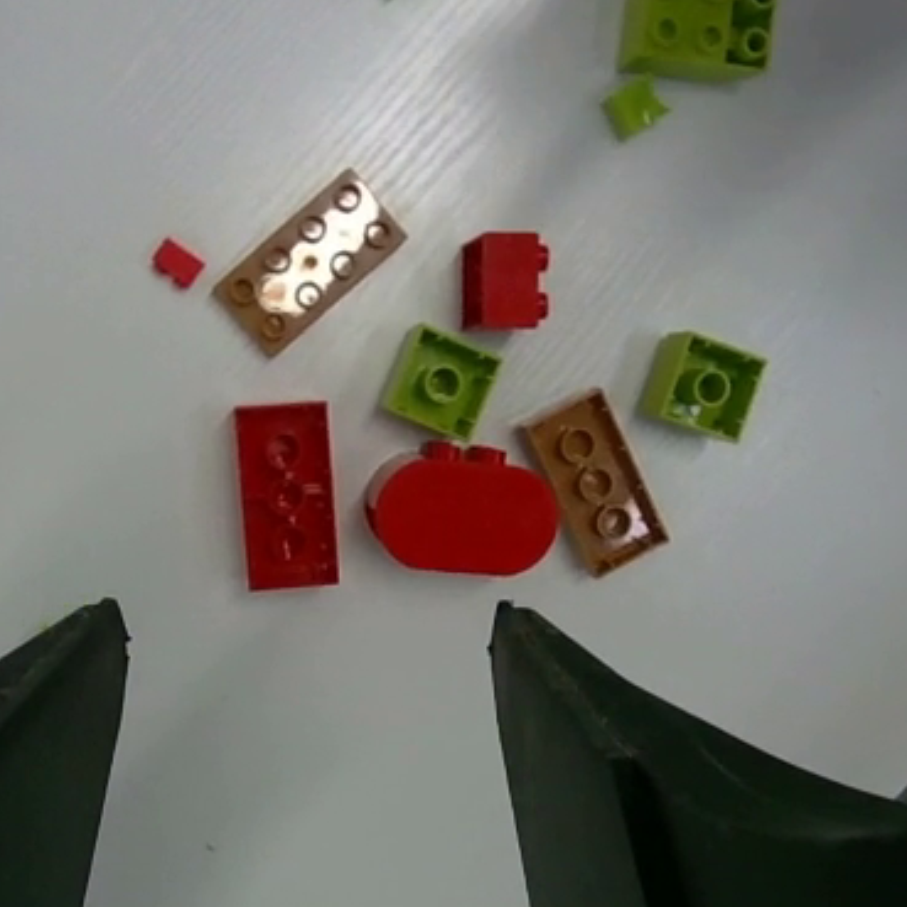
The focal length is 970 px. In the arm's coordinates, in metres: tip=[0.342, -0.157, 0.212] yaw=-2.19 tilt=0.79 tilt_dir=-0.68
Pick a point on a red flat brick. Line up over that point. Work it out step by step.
Red flat brick: at (288, 495)
Going straight down, the gripper lands at: (293, 516)
Offset right in the image ~ -0.002 m
Offset up in the image ~ 0.007 m
Image right, in the arm's axes = (cos(yaw), sin(yaw)) = (cos(-2.19), sin(-2.19)) = (-0.580, -0.814)
Image up, in the arm's axes = (-sin(yaw), cos(yaw)) = (0.814, -0.580)
Move = offset right * image right + offset up * image up = -0.002 * (-0.580, -0.814) + 0.007 * (0.814, -0.580) = (0.007, -0.002) m
New position = tip + move = (0.342, -0.157) + (0.007, -0.002) = (0.349, -0.159) m
Length of the move = sqrt(0.007**2 + (-0.002)**2) = 0.007 m
Lined up already (within 0.02 m)? 0.007 < 0.02, so yes
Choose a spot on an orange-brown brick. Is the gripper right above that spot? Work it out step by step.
Orange-brown brick: at (310, 261)
Going straight down, the gripper lands at: (293, 516)
Offset right in the image ~ 0.008 m
Offset up in the image ~ 0.088 m
Image right, in the arm's axes = (cos(yaw), sin(yaw)) = (cos(-2.19), sin(-2.19)) = (-0.580, -0.814)
Image up, in the arm's axes = (-sin(yaw), cos(yaw)) = (0.814, -0.580)
Move = offset right * image right + offset up * image up = 0.008 * (-0.580, -0.814) + 0.088 * (0.814, -0.580) = (0.067, -0.058) m
New position = tip + move = (0.342, -0.157) + (0.067, -0.058) = (0.409, -0.215) m
Length of the move = sqrt(0.067**2 + (-0.058)**2) = 0.089 m
Lined up (within 0.02 m)? 0.089 >= 0.02, so no
